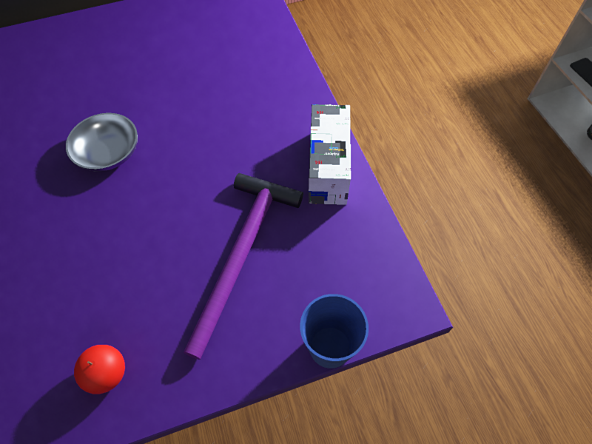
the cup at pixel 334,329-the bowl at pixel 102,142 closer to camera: The cup.
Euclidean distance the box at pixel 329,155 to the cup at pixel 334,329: 259 mm.
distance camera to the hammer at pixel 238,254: 711 mm.
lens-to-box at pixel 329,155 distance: 736 mm.
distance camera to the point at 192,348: 645 mm.
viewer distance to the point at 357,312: 603 mm.
